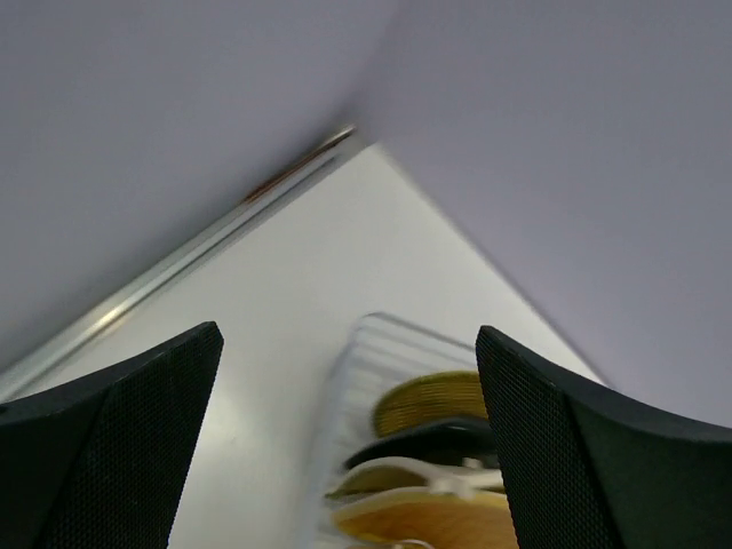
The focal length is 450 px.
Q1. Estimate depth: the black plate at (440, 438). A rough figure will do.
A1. 325mm.

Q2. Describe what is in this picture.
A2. Between two dark gripper fingers, a blurry white surface beside plain greyish walls holds a pale wire rack with several rounded items in yellow, black, white and orange tones.

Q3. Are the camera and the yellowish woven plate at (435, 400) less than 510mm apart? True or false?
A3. True.

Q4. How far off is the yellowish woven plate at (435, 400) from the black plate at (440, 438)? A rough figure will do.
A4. 65mm.

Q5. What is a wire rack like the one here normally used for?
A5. It is used to hold and organize items.

